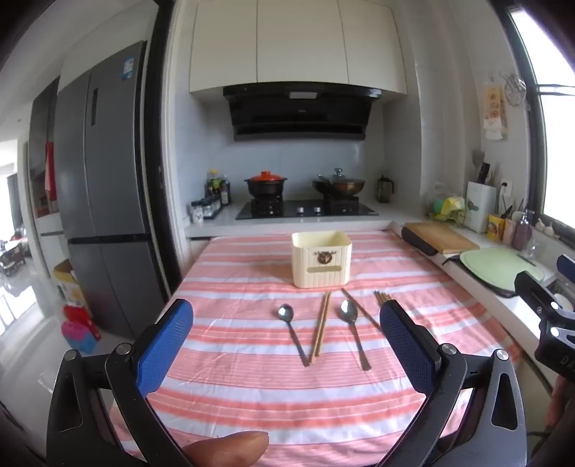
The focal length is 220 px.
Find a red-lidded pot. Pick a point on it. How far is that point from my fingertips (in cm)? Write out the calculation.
Where the fingertips would meet: at (285, 295), depth: about 13.1 cm
Red-lidded pot: at (266, 185), depth: about 119.2 cm
Forward = object depth - fingertip depth = 119.2 - 13.1 = 106.1 cm
Right of the fingertips: about -10.4 cm
Down from the fingertips: about -32.1 cm
Total distance = sqrt(forward^2 + right^2 + down^2) = sqrt(106.1^2 + (-10.4)^2 + (-32.1)^2) = 111.3 cm
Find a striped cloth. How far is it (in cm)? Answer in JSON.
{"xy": [238, 375], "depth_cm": 33.8}
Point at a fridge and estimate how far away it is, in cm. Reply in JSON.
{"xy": [102, 201], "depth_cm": 88.2}
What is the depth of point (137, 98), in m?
0.717
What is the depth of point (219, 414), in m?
0.256
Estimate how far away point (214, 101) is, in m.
1.215
